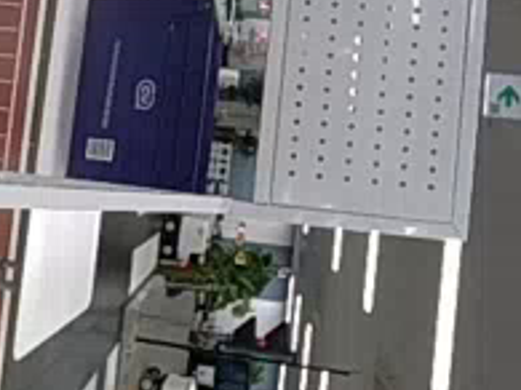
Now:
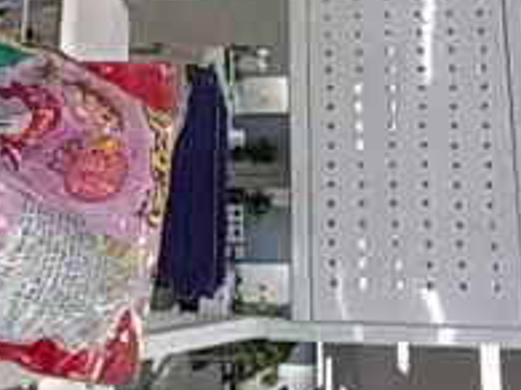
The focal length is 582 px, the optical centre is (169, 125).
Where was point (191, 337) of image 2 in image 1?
[163, 201]
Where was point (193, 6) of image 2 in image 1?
out of view
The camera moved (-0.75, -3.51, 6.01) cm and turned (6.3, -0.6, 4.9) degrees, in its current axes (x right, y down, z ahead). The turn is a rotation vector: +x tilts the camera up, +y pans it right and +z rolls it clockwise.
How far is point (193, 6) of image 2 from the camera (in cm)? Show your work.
Same point in image 1: out of view, so can't triangulate
Depth by eye ≈ 249.0 cm
